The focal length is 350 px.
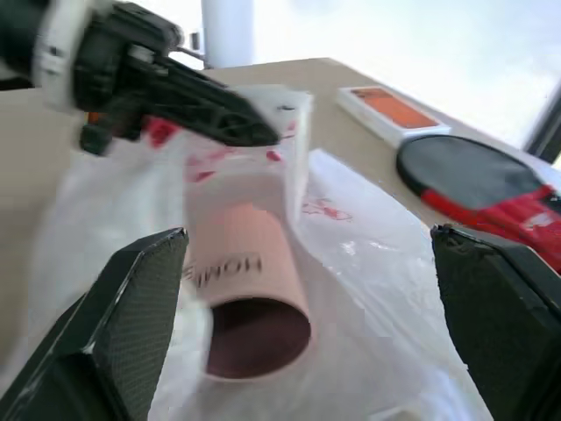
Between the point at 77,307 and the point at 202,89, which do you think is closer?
the point at 77,307

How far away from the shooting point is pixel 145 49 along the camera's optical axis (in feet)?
0.563

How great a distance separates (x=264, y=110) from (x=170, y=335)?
153mm

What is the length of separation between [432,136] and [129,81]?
432 mm

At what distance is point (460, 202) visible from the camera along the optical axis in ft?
1.218

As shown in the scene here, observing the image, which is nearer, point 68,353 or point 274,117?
point 68,353

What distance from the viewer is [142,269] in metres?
0.071

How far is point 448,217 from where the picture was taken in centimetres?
36.9

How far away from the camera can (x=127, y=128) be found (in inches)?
7.46

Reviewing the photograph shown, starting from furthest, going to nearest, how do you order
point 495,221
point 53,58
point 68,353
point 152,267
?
1. point 495,221
2. point 53,58
3. point 152,267
4. point 68,353

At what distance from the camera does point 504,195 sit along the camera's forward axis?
1.281 feet

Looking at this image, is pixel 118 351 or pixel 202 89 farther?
pixel 202 89

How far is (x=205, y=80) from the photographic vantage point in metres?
0.189

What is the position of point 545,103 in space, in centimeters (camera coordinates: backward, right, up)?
(-66.0, 51.8, 20.9)

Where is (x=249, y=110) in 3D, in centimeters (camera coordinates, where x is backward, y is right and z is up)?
(-19.8, -1.5, 5.7)

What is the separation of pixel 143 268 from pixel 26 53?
15.1 centimetres

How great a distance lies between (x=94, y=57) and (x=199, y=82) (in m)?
0.050

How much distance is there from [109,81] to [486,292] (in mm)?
178

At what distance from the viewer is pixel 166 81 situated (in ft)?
0.588

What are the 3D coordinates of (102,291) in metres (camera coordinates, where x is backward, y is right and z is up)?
(-0.064, -0.032, -0.015)

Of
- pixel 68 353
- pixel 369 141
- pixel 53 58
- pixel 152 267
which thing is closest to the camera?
pixel 68 353

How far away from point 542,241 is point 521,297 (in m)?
0.342

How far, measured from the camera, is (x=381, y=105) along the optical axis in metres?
0.549
